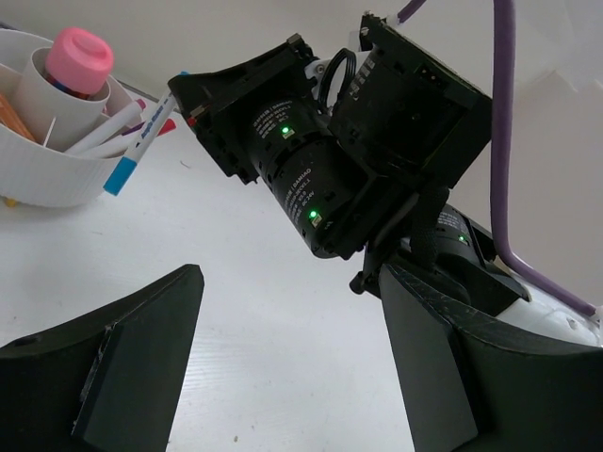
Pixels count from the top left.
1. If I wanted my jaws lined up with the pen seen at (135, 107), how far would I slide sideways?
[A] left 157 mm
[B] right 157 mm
A
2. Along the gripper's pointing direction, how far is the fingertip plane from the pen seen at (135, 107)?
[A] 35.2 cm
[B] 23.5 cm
B
